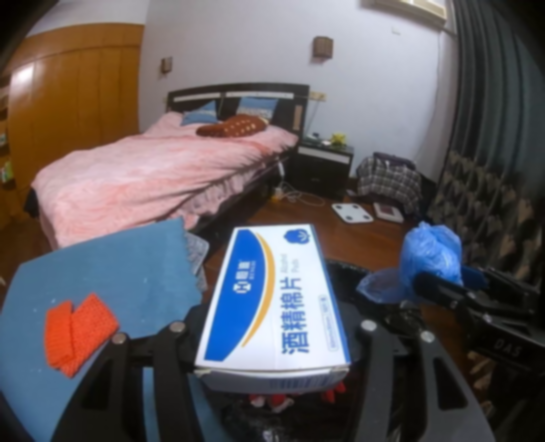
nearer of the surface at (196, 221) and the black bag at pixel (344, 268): the black bag at pixel (344, 268)
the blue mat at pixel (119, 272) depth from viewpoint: 32.5 centimetres
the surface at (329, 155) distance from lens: 162.3 centimetres
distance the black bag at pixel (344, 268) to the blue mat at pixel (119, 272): 43.8 centimetres
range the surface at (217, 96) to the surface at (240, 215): 165.6 centimetres
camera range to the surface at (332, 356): 6.2 centimetres
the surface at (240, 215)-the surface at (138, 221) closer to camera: the surface at (138, 221)
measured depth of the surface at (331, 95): 164.5 centimetres
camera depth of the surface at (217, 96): 197.7 centimetres
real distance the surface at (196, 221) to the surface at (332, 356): 93.7 centimetres
